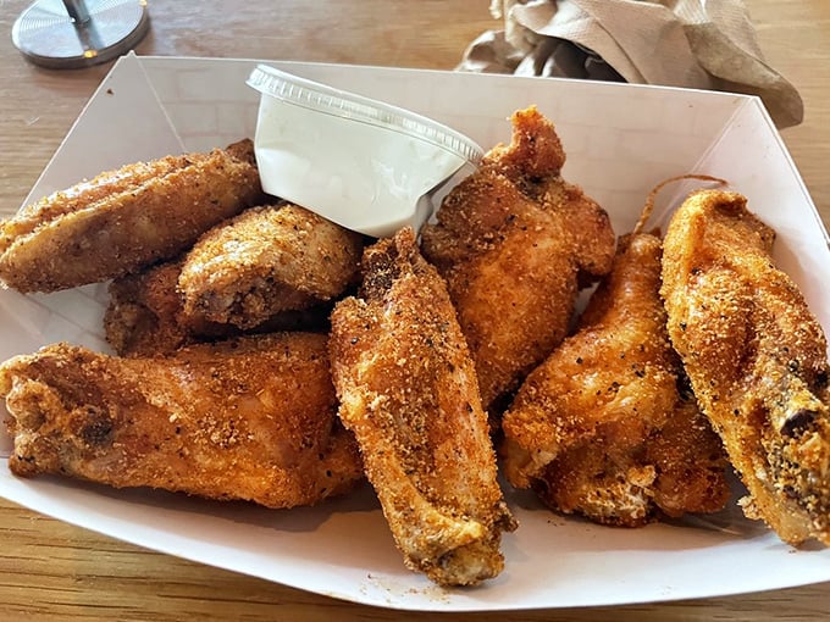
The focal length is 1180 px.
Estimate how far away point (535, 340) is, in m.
0.329
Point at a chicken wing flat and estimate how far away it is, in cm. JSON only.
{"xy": [420, 416], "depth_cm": 28.7}
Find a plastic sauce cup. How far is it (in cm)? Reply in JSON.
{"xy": [353, 155], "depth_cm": 32.8}
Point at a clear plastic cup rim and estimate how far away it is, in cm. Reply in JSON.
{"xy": [359, 111], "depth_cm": 32.4}
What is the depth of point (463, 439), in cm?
28.6
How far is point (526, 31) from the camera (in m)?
0.416
